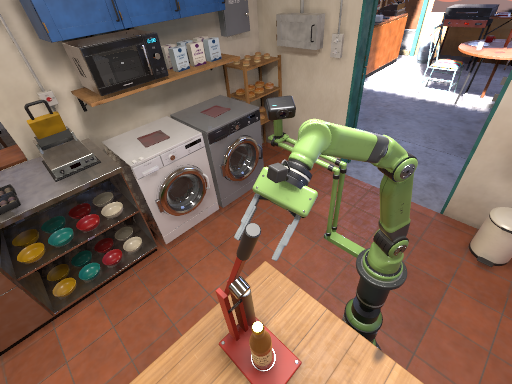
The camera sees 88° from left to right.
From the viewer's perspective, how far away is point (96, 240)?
7.626 ft

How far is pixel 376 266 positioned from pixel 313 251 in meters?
1.290

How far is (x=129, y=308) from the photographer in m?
1.916

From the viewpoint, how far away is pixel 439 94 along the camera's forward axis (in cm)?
437.3

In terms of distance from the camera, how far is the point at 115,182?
6.934ft

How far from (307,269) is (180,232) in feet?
3.789

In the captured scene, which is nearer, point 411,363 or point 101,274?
point 411,363

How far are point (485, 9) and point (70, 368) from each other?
721.1 cm

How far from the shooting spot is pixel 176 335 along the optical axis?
174.3cm

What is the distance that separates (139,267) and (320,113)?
2.248 metres

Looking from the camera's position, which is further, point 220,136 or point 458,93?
point 458,93

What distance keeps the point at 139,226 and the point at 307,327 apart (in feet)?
6.472

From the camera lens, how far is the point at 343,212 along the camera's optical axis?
2.480 m

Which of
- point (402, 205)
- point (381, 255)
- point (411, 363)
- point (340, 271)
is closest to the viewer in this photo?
point (402, 205)

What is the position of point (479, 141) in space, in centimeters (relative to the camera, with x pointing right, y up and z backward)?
(159.9, 36.1, -190.0)

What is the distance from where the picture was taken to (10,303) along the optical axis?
1578 mm

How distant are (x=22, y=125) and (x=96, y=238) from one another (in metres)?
1.038

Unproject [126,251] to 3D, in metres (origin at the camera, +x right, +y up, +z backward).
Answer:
(-1.073, -0.493, -2.200)

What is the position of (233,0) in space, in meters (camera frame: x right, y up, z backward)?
(-0.201, 1.708, -2.367)

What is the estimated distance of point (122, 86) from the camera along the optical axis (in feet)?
5.722

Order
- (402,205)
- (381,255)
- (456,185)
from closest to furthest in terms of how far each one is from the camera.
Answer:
1. (402,205)
2. (381,255)
3. (456,185)

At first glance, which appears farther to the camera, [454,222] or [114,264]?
[454,222]

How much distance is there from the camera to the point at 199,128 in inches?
85.32
